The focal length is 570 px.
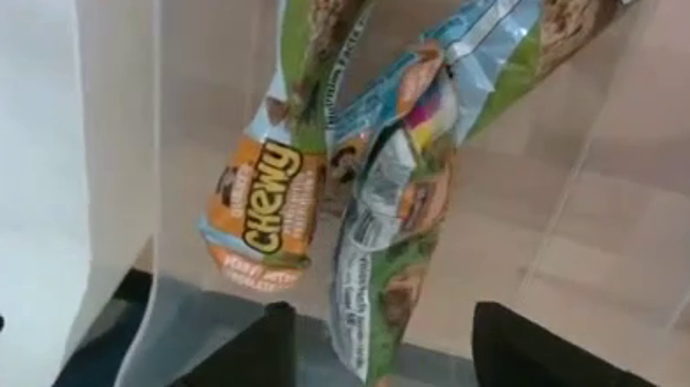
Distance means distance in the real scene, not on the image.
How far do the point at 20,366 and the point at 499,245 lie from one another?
0.579ft

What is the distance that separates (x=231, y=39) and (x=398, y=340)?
0.118 meters

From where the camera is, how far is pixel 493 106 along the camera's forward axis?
15.9cm

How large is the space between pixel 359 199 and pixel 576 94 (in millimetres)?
80

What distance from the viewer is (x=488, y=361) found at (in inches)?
3.66

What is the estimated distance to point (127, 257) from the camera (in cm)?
23.8

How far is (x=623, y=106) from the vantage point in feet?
0.601

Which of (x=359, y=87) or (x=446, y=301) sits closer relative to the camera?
(x=359, y=87)

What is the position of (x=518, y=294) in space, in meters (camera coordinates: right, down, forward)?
(0.068, 0.040, 0.223)

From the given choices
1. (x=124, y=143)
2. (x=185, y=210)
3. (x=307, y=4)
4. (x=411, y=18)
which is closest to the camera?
(x=307, y=4)

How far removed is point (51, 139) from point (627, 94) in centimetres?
21.4

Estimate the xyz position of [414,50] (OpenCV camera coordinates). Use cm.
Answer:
(1.9, -3.9, 16.0)

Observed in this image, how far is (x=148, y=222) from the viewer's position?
242 mm

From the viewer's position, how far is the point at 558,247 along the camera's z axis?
21.0 cm

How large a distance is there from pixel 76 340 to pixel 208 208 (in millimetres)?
84

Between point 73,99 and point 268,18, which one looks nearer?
point 268,18

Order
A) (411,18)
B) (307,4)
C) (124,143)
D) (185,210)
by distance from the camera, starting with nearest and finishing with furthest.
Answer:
(307,4)
(411,18)
(124,143)
(185,210)

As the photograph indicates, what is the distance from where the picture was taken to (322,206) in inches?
6.94

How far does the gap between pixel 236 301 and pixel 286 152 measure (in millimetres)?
118

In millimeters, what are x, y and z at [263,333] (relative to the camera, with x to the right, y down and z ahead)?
(-13, 22, 88)

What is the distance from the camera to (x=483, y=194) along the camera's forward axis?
20.7cm

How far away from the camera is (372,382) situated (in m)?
0.197
